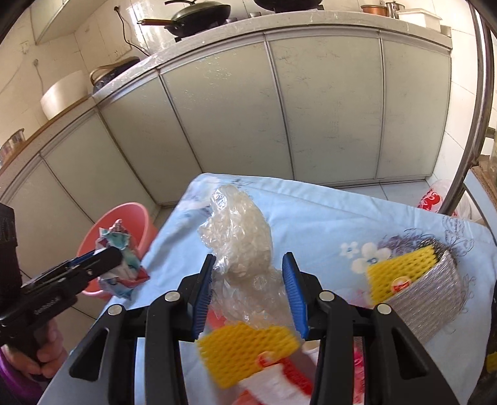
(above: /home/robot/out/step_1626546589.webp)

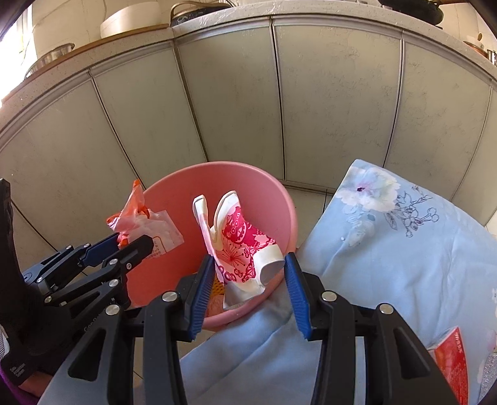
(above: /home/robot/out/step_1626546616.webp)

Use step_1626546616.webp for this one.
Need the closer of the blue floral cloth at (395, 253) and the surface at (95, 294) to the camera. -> The surface at (95, 294)
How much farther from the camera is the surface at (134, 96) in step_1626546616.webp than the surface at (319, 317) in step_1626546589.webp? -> 42.7 cm
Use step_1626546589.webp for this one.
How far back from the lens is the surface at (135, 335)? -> About 5.9 cm
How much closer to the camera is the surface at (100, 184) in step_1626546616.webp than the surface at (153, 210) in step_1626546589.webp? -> 60.0 cm
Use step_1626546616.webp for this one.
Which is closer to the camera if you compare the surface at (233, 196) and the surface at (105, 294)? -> The surface at (105, 294)
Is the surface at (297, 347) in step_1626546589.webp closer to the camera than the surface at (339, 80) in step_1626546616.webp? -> Yes
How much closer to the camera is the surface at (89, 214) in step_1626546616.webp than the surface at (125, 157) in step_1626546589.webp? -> 42.1 cm
